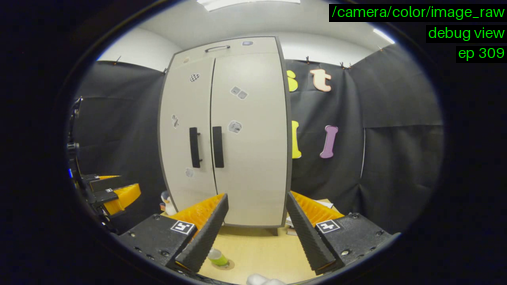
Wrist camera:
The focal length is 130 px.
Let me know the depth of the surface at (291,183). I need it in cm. Roughly 97.7 centimetres from the viewpoint.
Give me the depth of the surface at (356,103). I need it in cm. 79.1 centimetres.
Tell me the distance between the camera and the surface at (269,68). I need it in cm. Its depth is about 36.2 centimetres.
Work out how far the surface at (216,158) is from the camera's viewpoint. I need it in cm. The camera is 41.3 centimetres from the surface at (216,158).
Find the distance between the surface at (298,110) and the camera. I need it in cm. Around 90.0 centimetres.
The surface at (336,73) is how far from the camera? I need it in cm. Looks like 78.5 centimetres.
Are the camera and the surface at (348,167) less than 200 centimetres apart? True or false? True.
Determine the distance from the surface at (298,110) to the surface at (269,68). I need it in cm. Close to 60.9 centimetres.
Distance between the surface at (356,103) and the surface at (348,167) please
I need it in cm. Looks like 66.8 centimetres.
